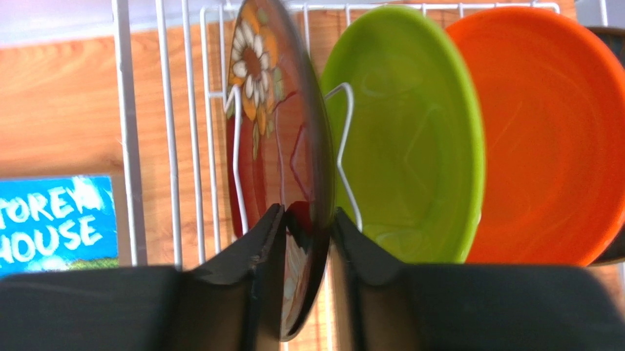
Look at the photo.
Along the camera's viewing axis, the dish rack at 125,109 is 22 cm out.
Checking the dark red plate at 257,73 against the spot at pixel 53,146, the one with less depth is the dark red plate at 257,73.
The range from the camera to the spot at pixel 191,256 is 23 cm.
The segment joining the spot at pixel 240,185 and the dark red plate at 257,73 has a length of 8 cm.
